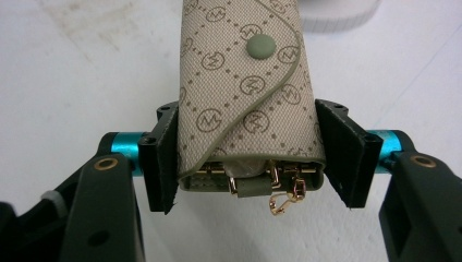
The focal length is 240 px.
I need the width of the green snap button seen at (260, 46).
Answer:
12mm
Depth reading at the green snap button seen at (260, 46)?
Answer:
96mm
